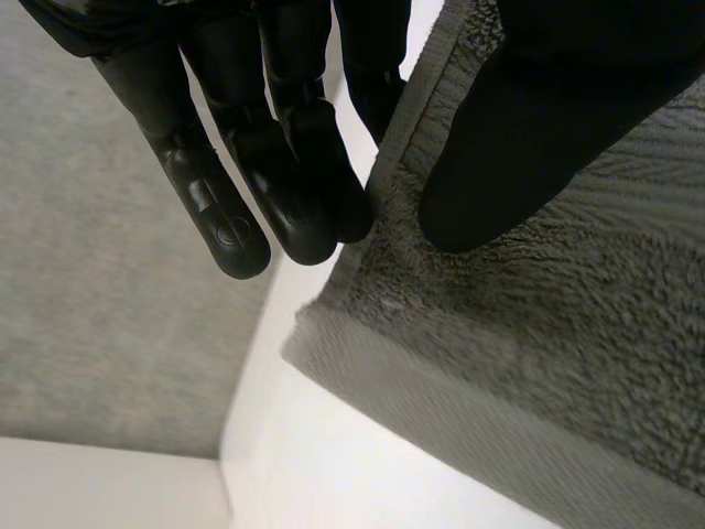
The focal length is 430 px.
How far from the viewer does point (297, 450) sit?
1.307 ft

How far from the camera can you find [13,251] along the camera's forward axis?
1.714ft

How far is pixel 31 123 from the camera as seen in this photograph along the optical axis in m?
0.51

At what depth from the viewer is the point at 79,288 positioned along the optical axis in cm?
55.6

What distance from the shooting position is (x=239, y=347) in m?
0.65

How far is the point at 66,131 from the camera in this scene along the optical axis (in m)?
0.53

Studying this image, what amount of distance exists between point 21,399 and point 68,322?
0.11 m

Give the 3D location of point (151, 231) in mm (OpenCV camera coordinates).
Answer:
(-274, -49, 583)

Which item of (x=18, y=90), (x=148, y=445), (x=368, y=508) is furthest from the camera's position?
(x=148, y=445)

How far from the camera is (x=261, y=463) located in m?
0.47

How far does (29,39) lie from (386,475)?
2.006 ft

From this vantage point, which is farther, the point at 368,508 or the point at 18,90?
the point at 18,90

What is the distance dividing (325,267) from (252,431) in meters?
0.23

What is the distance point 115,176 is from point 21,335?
230 millimetres

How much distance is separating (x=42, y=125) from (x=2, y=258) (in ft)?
0.55

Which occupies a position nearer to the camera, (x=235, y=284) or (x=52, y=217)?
(x=52, y=217)

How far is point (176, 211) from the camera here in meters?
0.59

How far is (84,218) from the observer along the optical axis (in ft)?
1.80

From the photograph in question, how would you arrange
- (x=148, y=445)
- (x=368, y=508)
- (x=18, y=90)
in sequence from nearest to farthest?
(x=368, y=508), (x=18, y=90), (x=148, y=445)

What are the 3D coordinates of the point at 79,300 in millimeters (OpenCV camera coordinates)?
(-356, 42, 558)

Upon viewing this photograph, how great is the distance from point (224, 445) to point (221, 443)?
0.01m

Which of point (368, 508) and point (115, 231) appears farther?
point (115, 231)

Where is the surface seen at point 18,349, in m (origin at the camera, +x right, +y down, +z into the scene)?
(-0.420, 0.102, 0.537)
